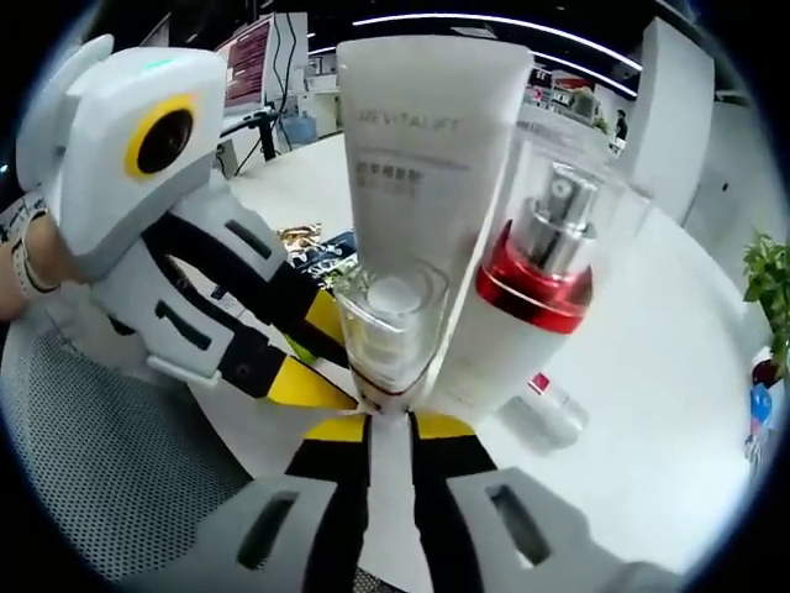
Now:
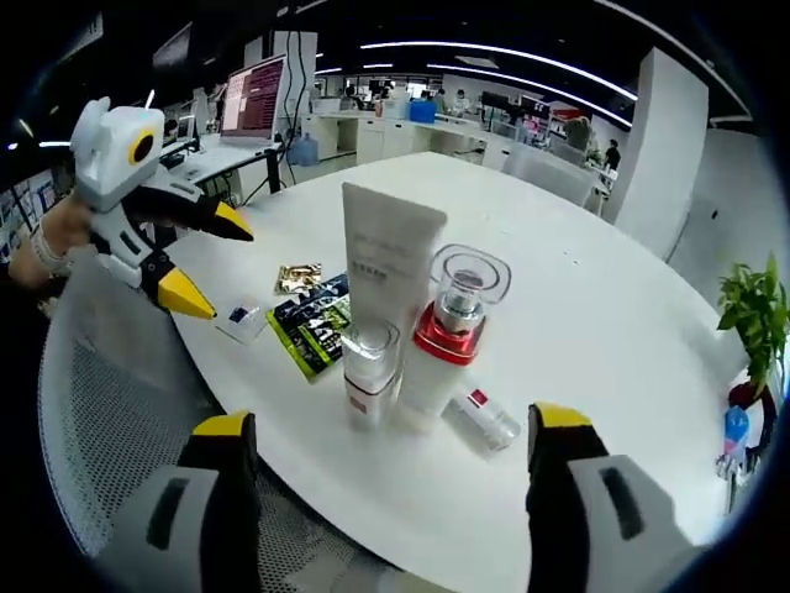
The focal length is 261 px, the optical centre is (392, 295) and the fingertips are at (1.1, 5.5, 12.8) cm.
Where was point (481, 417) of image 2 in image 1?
[543, 406]
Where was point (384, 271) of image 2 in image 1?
[416, 167]
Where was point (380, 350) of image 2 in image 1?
[412, 313]
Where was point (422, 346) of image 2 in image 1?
[492, 297]
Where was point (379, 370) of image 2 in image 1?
[410, 351]
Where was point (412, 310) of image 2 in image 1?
[469, 237]
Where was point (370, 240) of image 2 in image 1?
[389, 117]
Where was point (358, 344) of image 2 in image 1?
[370, 305]
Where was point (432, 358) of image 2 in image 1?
[508, 319]
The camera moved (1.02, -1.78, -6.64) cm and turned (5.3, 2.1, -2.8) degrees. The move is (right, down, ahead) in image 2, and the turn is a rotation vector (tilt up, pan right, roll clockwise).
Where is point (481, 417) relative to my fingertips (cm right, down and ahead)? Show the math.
Match in image 1: (543, 406)
Lens distortion: too large to triangulate
Depth by eye ≈ 19.7 cm
Right of the camera ≈ 7.7 cm
Down from the camera ≈ 10.5 cm
Offset = (right, down, depth) − fingertips = (7.7, 10.5, 19.7) − (1.1, 5.5, 12.8) = (6.6, 5.0, 6.9) cm
Would closing now pinch that exact spot? no
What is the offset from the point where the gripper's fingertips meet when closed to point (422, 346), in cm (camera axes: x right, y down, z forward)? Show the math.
Match in image 1: (492, 297)
Lens distortion: small
With the camera's turn undone = (492, 297) rotated by (-5.3, -2.1, 2.8) degrees = (481, 326)
Disparity in x = 481 − 422 = 59 px
Pixels from centre = 481 − 392 = 89 px
Depth = (focal length × move right − pixels from centre × move ahead) / disparity = (261 × 1.02 − 89 × (-6.64)) / 59 = (266.22 − (-590.96)) / 59 = 857.18 / 59 = 14.5 cm
Right of the camera = (x − centre x) × depth / focal length = (422 − 392) × 14.5 / 261 = 1.7 cm
Down from the camera = (y − centre y) × depth / focal length = (346 − 295) × 14.5 / 261 = 2.8 cm
Offset = (right, down, depth) − fingertips = (1.7, 2.8, 14.5) − (1.1, 5.5, 12.8) = (0.6, -2.7, 1.7) cm
Would closing now pinch that exact spot? no
